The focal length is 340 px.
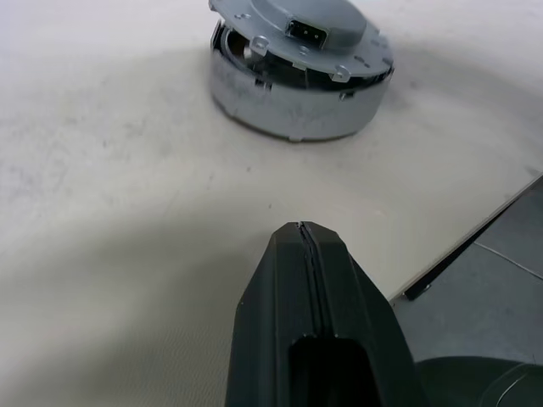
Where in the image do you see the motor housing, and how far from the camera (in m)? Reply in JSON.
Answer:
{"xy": [296, 94], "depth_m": 0.135}

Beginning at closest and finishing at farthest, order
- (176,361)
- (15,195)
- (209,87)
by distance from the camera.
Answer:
(176,361) → (15,195) → (209,87)

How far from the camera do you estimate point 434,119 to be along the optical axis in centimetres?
18.7

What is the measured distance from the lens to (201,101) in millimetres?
163

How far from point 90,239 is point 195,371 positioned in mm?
56

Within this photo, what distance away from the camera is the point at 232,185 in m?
0.13

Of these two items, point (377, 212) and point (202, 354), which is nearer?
point (202, 354)

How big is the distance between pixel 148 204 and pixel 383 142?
11.4 centimetres

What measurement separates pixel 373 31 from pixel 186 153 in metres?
0.11

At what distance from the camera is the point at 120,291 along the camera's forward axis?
9.7cm

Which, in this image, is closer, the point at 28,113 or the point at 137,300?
the point at 137,300

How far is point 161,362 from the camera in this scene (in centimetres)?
8.6

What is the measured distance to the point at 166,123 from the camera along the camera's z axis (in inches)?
5.87

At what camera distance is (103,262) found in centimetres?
10.5

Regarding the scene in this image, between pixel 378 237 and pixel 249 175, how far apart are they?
0.182 ft

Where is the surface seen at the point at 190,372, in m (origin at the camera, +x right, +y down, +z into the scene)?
(-0.021, 0.043, 0.086)

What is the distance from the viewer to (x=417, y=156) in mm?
163

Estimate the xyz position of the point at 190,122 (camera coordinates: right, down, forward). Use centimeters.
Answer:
(-3.7, -3.8, 15.2)
